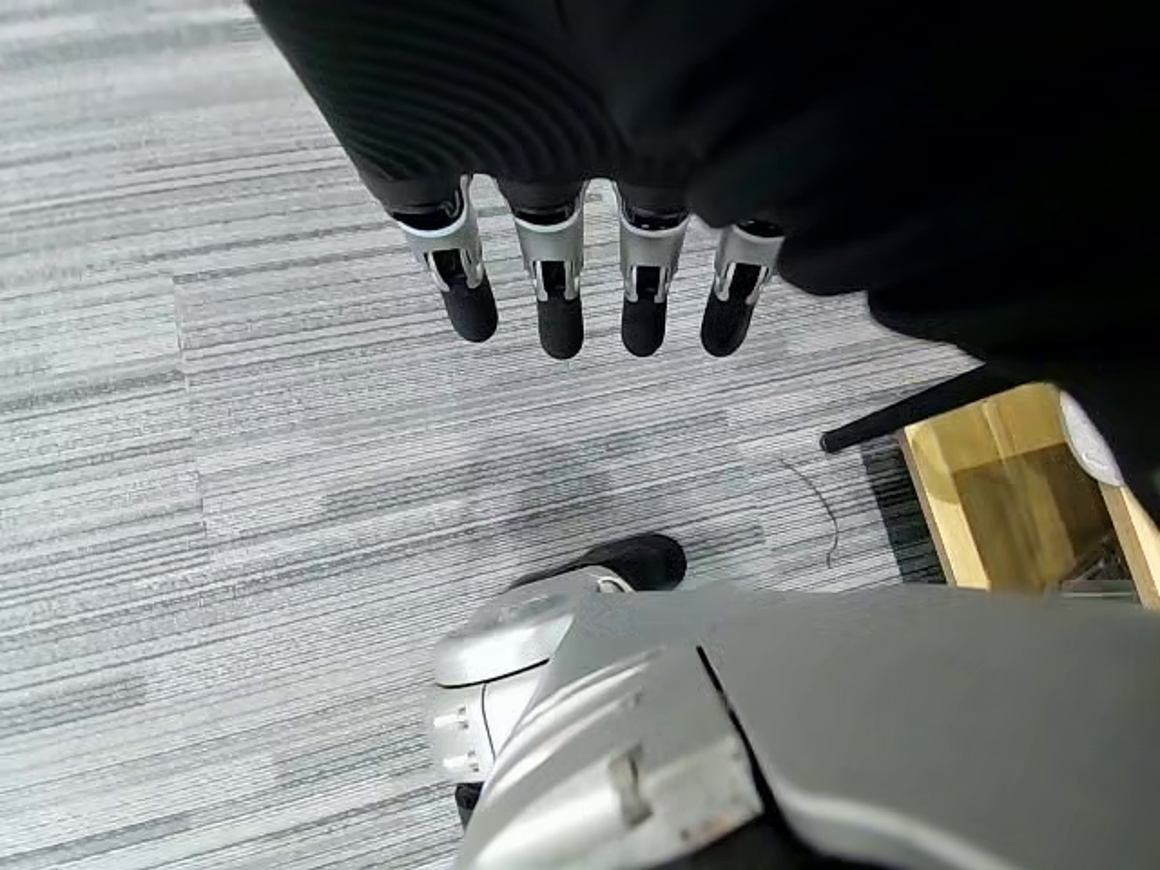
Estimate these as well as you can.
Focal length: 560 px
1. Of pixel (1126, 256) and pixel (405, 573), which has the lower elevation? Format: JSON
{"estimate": "pixel (405, 573)"}
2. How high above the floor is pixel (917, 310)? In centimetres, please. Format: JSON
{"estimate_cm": 54.7}
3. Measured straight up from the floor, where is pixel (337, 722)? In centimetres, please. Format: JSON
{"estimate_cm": 0.0}
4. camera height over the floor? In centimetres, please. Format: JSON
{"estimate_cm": 60.3}
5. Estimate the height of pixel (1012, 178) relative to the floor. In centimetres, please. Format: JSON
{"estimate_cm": 56.2}
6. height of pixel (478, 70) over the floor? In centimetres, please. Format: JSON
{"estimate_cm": 54.3}
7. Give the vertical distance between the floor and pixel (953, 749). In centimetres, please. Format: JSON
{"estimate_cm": 52.9}
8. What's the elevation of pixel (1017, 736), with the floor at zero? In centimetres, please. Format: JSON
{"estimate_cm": 53.1}
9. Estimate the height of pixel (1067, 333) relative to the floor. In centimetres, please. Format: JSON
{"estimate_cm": 55.4}
